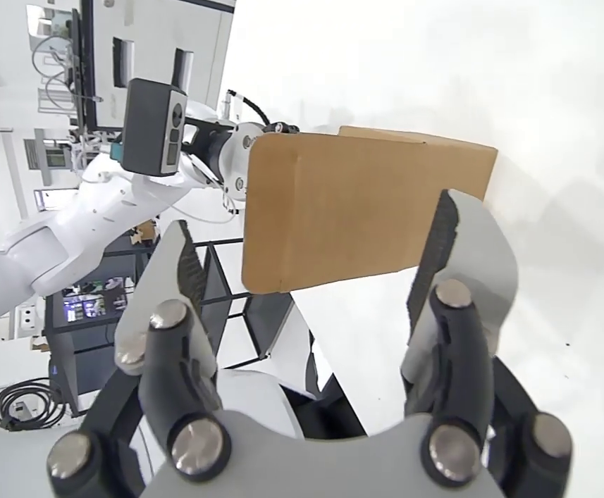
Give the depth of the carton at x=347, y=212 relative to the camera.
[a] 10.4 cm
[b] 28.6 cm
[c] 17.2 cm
c
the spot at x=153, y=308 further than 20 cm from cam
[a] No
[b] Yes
a
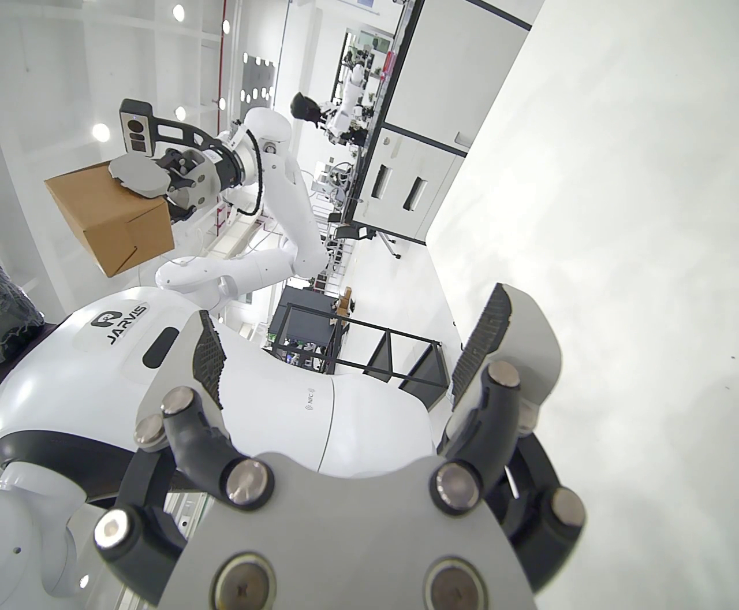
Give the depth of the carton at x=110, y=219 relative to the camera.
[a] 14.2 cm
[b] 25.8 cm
b
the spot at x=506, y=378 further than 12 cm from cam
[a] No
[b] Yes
a
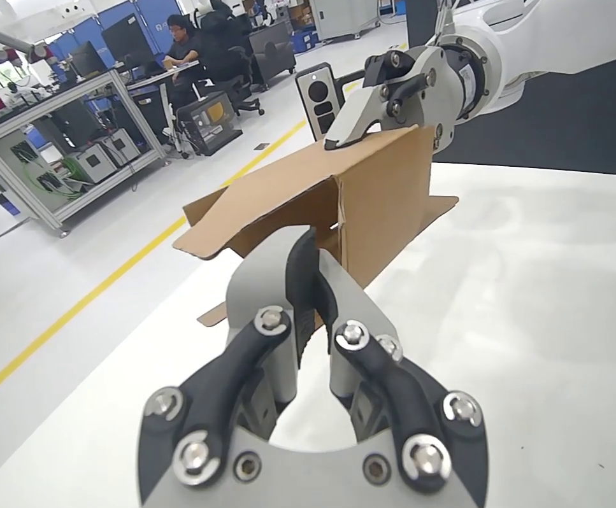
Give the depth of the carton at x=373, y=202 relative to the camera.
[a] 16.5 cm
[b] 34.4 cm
a
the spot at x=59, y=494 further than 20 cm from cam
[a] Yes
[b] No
a
